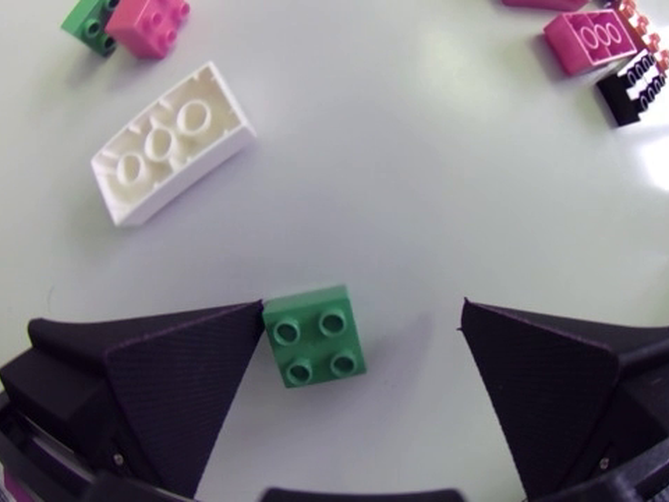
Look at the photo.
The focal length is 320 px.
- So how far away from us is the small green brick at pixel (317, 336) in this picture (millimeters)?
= 106
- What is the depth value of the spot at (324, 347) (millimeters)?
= 107
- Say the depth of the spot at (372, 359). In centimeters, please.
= 12.9
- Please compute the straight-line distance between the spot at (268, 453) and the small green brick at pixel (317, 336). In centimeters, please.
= 8.4
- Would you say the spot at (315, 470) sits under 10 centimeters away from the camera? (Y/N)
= N
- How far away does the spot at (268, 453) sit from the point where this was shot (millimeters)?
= 134
